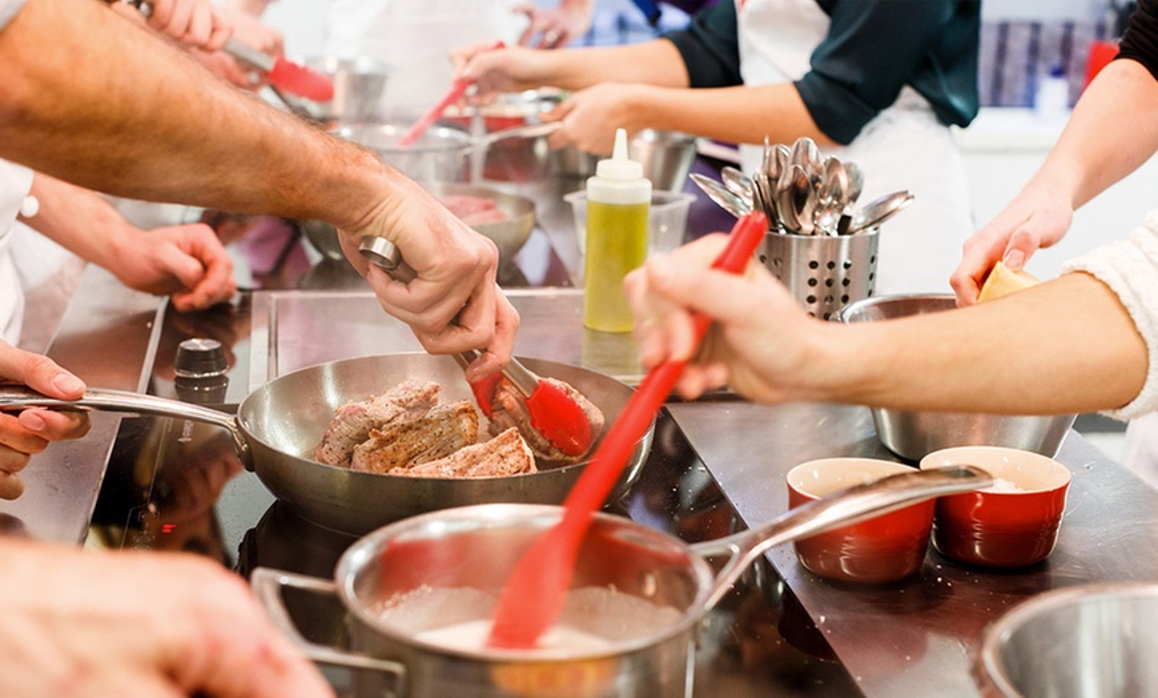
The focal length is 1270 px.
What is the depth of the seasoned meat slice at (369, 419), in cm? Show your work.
Opposite edges: (319, 462), (431, 382)
Physical span ~ 13.9 cm
Span in the image = sqrt((431 - 319)**2 + (462 - 382)**2) = 138 px
Distance from the camera = focal length * physical span / span in the image = 1270 * 13.9 / 138 = 127.9 cm
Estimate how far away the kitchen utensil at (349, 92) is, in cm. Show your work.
Opposite edges: (309, 65), (386, 65)
Physical span ~ 18.5 cm
Span in the image = 386 - 309 = 77 px
Distance from the camera = focal length * physical span / span in the image = 1270 * 18.5 / 77 = 305.1 cm
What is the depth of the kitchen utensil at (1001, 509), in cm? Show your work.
Opposite edges: (920, 467), (1067, 467)
Physical span ~ 13.3 cm
Span in the image = 1067 - 920 = 147 px
Distance from the camera = focal length * physical span / span in the image = 1270 * 13.3 / 147 = 114.9 cm
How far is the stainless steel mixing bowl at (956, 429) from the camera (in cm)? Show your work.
Opposite edges: (880, 297), (1047, 457)
Physical span ~ 25.0 cm
Span in the image = sqrt((1047 - 880)**2 + (457 - 297)**2) = 231 px
Distance from the camera = focal length * physical span / span in the image = 1270 * 25.0 / 231 = 137.4 cm
